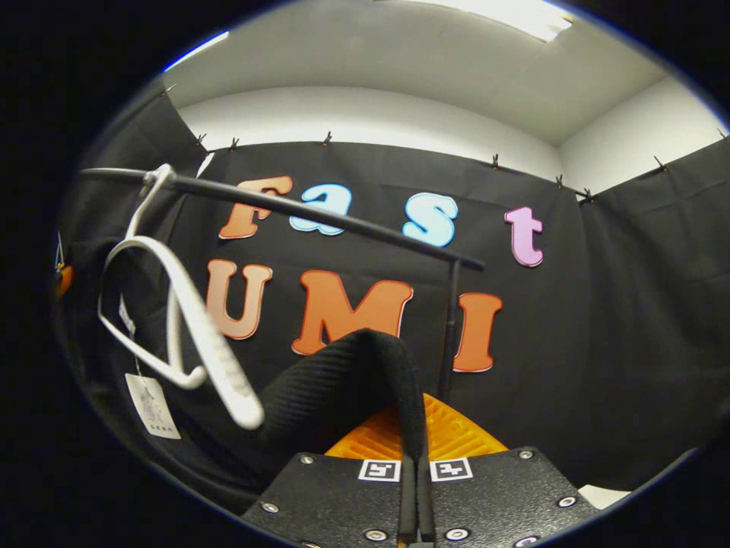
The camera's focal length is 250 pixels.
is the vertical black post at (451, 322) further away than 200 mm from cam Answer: yes
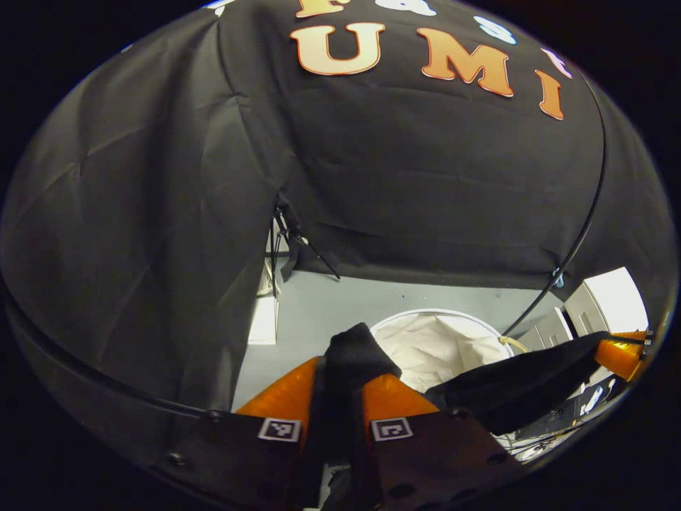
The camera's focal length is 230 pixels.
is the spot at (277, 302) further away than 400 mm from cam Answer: yes
